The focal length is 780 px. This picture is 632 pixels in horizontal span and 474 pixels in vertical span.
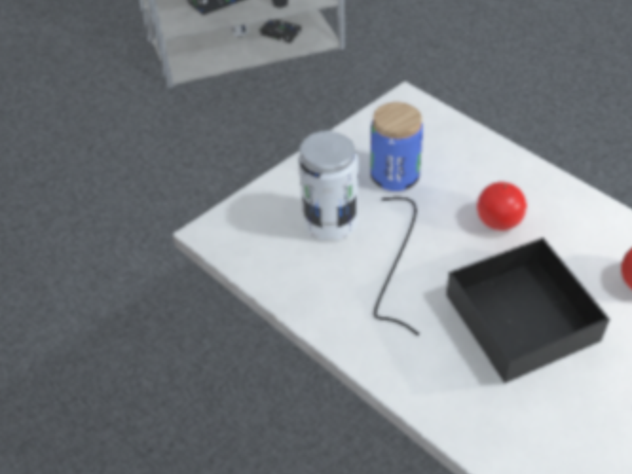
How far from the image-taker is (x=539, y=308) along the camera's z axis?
107.0 centimetres

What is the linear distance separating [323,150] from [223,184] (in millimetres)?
1177

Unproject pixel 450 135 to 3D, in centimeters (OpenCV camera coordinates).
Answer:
(23.4, -17.6, 133.0)

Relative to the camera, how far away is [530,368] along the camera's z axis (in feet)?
3.265

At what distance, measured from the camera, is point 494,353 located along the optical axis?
0.996 m

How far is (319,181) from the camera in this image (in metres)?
1.082

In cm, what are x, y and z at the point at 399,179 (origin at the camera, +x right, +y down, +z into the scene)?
(13.2, -9.1, 121.5)

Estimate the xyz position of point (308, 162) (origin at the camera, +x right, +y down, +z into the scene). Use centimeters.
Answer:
(-0.9, -10.3, 107.3)

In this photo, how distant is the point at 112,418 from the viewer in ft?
5.768

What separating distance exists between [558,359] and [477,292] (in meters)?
0.151

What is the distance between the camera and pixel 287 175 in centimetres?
127.9

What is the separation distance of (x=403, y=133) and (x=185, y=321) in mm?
956

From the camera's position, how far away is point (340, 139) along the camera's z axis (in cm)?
110.1

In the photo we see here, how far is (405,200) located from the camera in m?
1.226

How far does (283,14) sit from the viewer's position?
2.501 meters
